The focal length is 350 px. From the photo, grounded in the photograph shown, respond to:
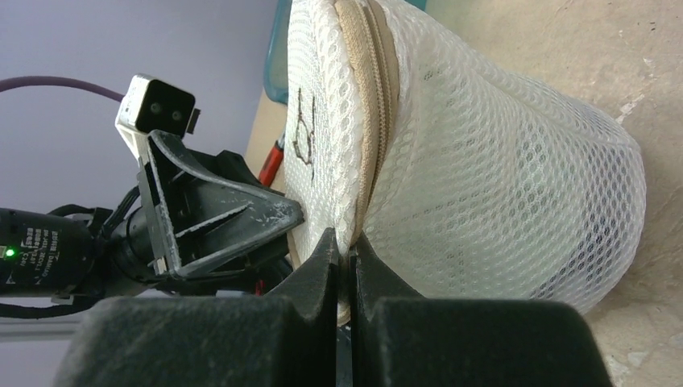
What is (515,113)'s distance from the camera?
0.14m

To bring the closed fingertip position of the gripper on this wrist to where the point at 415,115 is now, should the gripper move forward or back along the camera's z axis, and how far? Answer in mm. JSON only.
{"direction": "back", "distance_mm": 26}

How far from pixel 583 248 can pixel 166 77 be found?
2.464 ft

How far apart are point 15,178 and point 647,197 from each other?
84.5 centimetres

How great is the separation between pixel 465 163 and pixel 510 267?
0.153ft

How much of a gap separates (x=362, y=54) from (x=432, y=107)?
34mm

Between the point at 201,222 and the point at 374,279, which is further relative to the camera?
the point at 201,222

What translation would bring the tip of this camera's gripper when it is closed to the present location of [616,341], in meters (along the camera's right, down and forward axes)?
(0.149, 0.063, 0.040)

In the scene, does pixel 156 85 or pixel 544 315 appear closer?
pixel 544 315

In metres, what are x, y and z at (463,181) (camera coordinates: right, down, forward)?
(0.044, -0.007, 0.134)

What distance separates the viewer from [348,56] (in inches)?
4.35

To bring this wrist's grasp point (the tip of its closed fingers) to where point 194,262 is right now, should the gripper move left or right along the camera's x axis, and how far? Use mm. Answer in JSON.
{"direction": "left", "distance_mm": 89}

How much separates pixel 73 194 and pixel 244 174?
1.875 feet

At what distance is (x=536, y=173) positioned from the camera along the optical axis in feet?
0.45

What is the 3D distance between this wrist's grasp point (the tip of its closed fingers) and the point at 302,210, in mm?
56

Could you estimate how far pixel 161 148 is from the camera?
0.746 ft

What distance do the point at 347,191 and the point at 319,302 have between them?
47mm

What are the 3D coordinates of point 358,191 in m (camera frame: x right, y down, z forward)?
(0.003, -0.003, 0.113)

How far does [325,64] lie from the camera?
0.11 m

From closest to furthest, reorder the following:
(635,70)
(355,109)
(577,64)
(355,109) → (635,70) → (577,64)

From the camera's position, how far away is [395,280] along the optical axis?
89 mm

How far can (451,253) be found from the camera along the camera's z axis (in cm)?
14.0

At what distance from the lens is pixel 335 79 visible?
0.11 meters

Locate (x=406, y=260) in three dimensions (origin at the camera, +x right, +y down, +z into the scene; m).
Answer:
(0.023, 0.024, 0.141)

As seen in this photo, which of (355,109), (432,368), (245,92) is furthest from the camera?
(245,92)

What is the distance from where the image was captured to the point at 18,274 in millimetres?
219

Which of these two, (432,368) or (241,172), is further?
(241,172)
